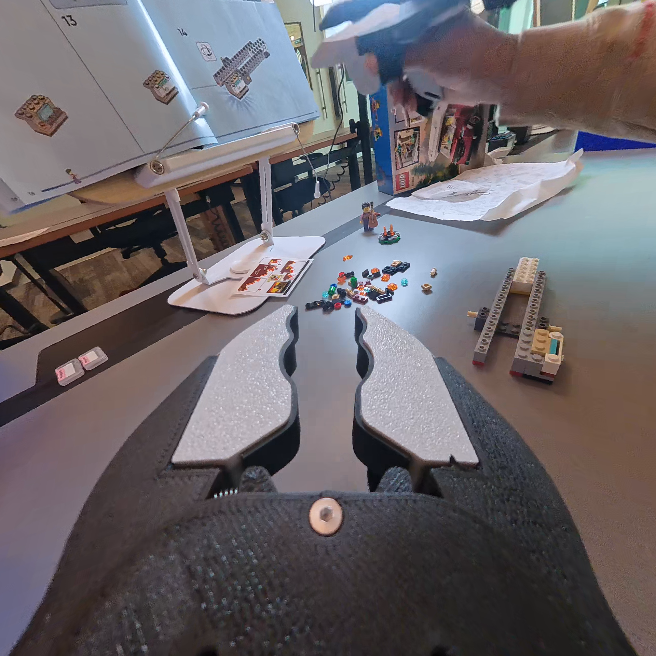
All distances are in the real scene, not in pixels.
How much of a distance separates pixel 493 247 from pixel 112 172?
0.398 meters

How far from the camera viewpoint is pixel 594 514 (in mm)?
130

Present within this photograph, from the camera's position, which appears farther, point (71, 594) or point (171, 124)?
point (171, 124)

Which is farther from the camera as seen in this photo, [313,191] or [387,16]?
[313,191]

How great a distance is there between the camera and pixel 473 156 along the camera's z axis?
586 millimetres

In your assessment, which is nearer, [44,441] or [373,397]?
[373,397]

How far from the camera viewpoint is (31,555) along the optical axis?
164 mm

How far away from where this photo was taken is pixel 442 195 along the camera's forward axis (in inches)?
18.99

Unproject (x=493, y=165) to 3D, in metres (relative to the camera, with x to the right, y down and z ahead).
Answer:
(0.334, -0.327, 0.555)

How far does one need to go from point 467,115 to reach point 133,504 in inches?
28.82

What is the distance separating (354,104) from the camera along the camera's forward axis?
4722mm

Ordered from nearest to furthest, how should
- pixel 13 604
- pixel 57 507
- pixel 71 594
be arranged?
pixel 71 594 → pixel 13 604 → pixel 57 507

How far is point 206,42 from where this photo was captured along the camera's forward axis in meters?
0.286

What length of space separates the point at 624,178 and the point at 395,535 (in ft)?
2.062

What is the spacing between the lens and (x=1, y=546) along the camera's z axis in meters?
0.171

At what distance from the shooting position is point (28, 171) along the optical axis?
20.2 centimetres

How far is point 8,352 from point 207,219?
4.341 ft

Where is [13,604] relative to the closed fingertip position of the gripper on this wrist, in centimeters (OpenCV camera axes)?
(-16.7, 15.6, 0.2)

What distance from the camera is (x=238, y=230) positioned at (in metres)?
1.933

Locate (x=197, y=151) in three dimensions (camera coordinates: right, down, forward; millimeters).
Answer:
(-127, -172, 268)

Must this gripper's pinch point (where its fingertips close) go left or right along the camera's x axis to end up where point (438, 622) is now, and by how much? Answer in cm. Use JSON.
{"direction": "right", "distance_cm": 1.6}

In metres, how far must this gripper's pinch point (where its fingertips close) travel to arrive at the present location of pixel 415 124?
0.558

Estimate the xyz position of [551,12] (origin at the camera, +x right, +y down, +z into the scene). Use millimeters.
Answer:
(656, -925, 808)

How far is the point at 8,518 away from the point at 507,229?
554mm

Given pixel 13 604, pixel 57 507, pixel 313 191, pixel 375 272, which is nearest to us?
pixel 13 604

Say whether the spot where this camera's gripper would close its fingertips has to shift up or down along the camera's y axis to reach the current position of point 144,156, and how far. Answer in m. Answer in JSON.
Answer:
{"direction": "up", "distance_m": 0.141}

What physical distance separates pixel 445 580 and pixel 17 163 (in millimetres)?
327
